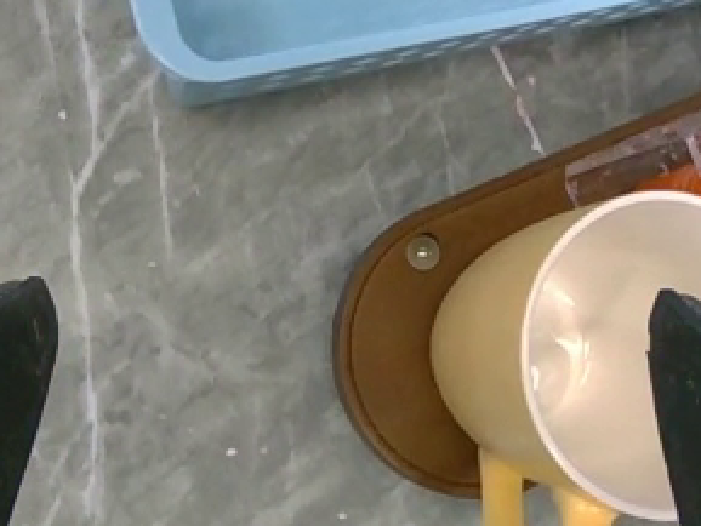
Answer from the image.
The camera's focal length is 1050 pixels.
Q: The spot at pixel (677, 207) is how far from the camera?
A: 263 mm.
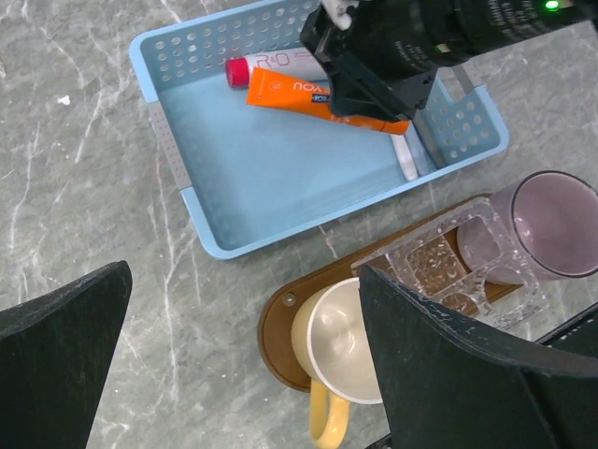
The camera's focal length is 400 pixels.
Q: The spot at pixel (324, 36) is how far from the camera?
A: 248 mm.
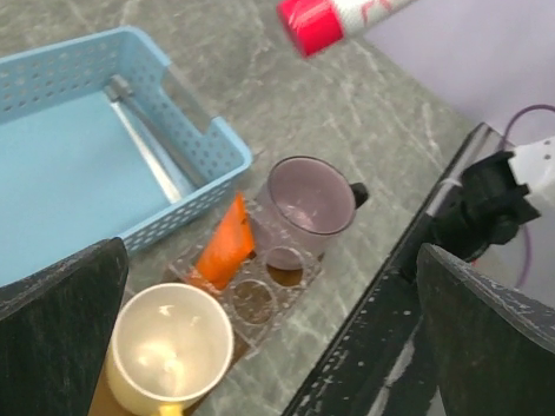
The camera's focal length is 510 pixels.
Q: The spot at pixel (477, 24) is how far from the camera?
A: 763 mm.
